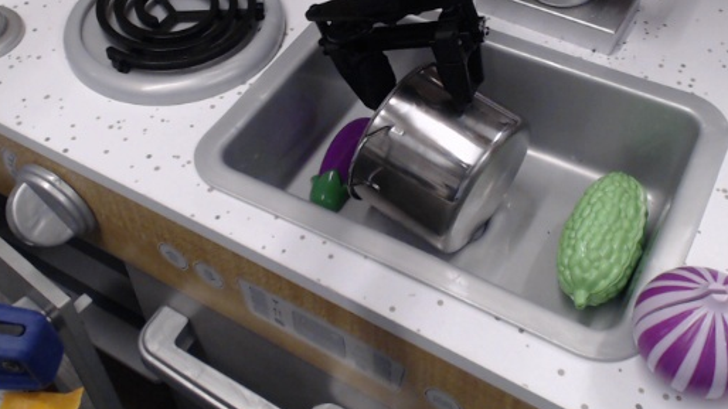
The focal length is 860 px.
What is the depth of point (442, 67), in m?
0.445
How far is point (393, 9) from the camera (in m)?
0.436
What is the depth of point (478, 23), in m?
0.437
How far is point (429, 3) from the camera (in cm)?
43.3
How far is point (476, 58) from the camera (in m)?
0.464
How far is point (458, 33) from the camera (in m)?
0.435
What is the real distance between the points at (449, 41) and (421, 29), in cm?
2.6
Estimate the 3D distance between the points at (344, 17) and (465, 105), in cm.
7.9
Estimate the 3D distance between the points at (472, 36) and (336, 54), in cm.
8.1
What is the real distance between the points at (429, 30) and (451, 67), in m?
0.023
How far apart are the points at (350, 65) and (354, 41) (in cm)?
1.3
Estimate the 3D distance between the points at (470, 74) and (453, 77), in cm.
2.3
